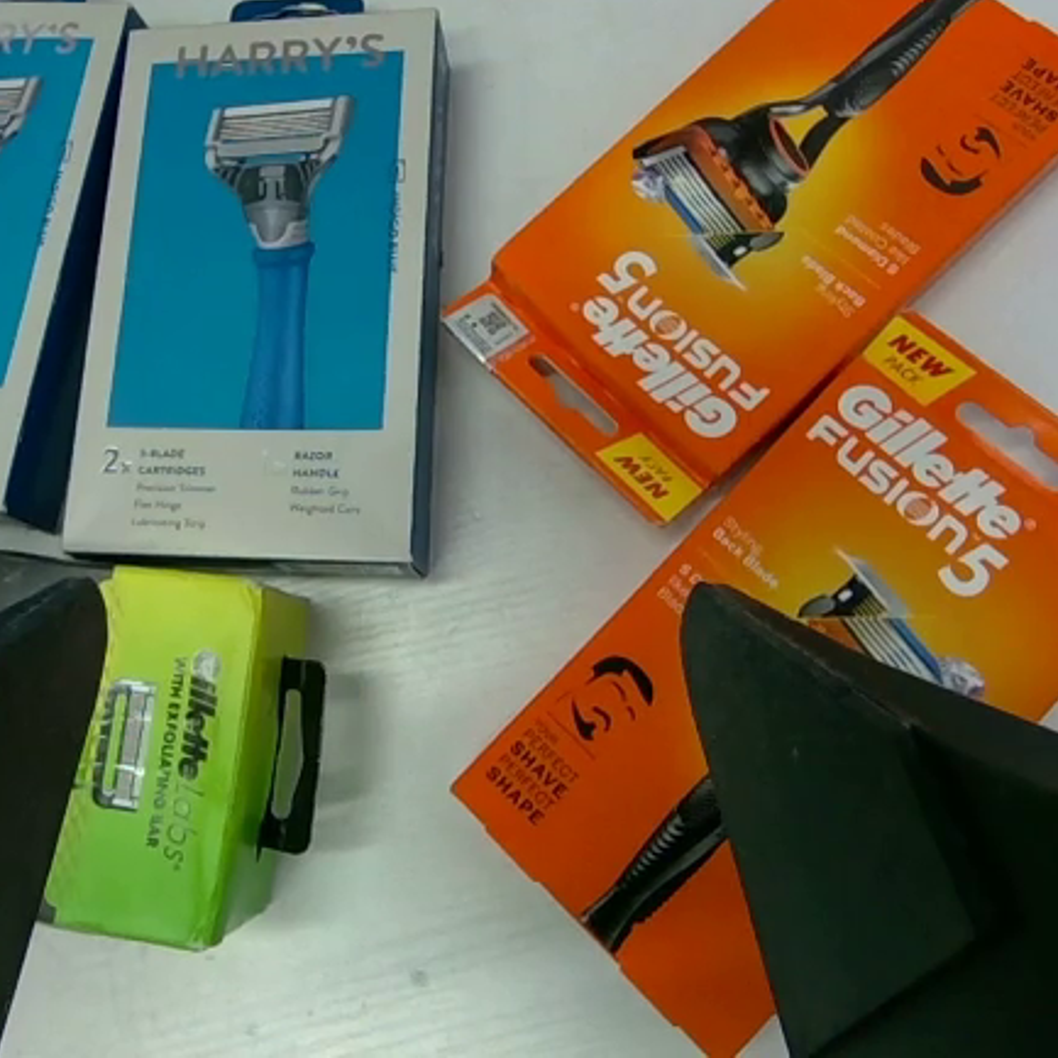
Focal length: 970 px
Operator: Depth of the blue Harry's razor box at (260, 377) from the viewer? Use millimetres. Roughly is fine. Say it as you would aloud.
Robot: three hundred three millimetres
